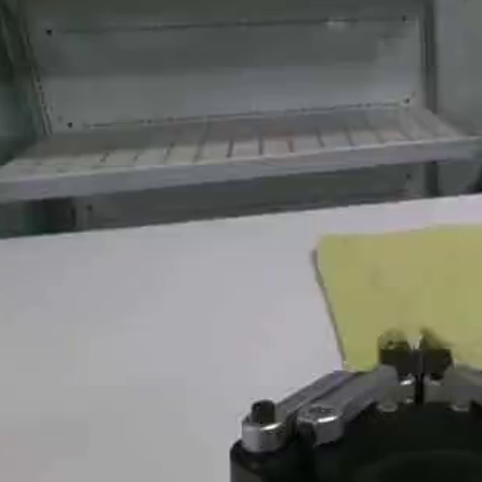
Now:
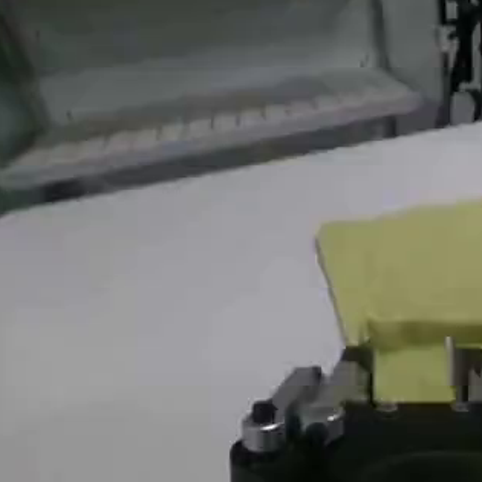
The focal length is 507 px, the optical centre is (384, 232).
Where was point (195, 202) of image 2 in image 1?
[185, 263]
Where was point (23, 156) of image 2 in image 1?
[5, 167]
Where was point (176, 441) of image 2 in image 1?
out of view
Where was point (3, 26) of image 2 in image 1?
[10, 19]
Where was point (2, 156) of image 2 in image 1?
out of view
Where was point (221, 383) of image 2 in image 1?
out of view
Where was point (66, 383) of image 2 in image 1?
out of view
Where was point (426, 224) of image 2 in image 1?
out of view
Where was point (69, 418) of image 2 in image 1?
out of view
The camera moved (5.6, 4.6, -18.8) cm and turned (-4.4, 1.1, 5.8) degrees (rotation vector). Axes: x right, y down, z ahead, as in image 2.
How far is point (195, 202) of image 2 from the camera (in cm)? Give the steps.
Match in image 1: (185, 263)
Lens distortion: small
With the camera's turn undone = (185, 263) rotated by (4.4, -1.1, -5.8) degrees = (177, 245)
Parallax in y = 245 - 202 = 43 px
Pixels from centre = 245 - 232 = 13 px
Depth = (focal length * move down - pixels from centre * move ahead) / parallax = (507 * 4.6 - 13 * (-18.8)) / 43 = (2332.2 - (-244.4)) / 43 = 2576.6 / 43 = 59.9 cm
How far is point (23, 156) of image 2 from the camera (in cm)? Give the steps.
Match in image 1: (5, 167)
Lens distortion: small
With the camera's turn undone = (5, 167) rotated by (4.4, -1.1, -5.8) degrees = (-21, 166)
Parallax in x = -21 - 23 = -44 px
Pixels from centre = -21 - 384 = -405 px
Depth = (focal length * move right - pixels from centre * move ahead) / parallax = (507 * 5.6 - (-405) * (-18.8)) / (-44) = (2839.2 - 7614) / (-44) = -4774.8 / (-44) = 108.5 cm
